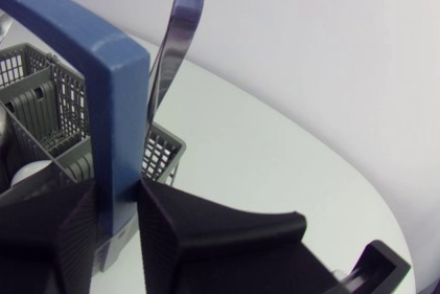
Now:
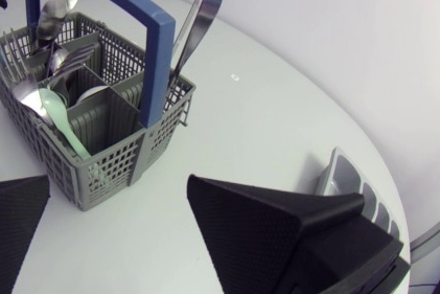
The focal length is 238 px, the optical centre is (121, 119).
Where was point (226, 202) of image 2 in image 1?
on the gripper
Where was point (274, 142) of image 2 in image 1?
hidden
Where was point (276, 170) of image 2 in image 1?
out of view
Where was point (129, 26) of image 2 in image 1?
hidden
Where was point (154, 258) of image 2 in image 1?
out of view
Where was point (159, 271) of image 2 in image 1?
out of view
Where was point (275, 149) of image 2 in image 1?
hidden
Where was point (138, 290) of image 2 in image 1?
out of view
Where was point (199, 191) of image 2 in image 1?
on the gripper
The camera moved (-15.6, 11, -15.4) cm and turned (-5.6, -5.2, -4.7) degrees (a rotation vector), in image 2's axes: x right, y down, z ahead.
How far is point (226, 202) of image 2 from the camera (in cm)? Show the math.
In image 1: it moves with the camera, so can't triangulate
Depth ≈ 7.1 cm
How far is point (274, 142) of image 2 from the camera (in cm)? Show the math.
In image 1: hidden, so can't triangulate
Depth ≈ 35.2 cm
